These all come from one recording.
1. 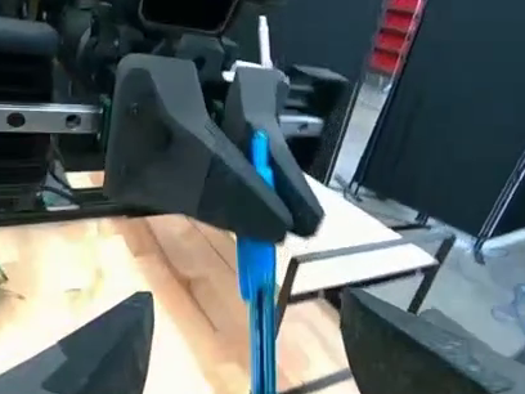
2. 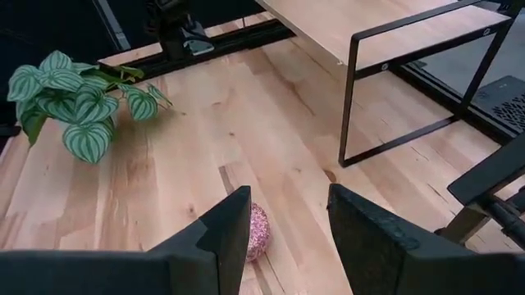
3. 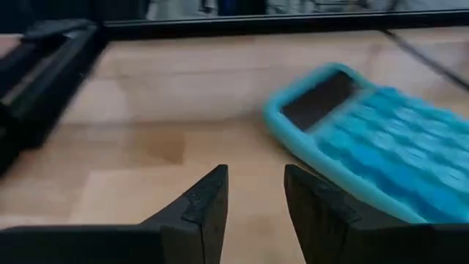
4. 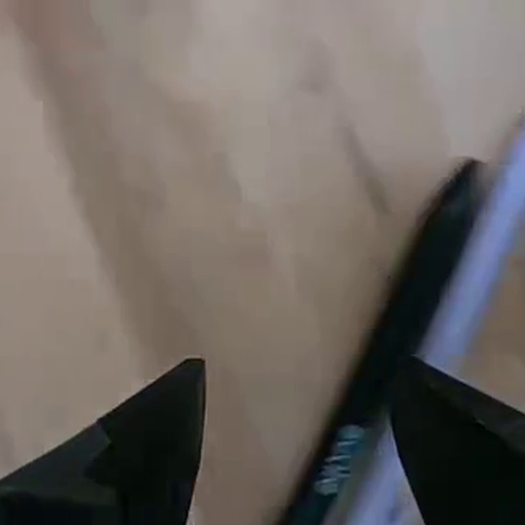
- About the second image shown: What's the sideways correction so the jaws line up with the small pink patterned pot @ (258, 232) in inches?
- About 0.7 in to the left.
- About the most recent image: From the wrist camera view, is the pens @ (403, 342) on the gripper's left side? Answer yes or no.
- no
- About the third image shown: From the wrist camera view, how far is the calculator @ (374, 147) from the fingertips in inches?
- 3.7 in, roughly.
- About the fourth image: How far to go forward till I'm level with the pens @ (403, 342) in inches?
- About 0.5 in along the axis.
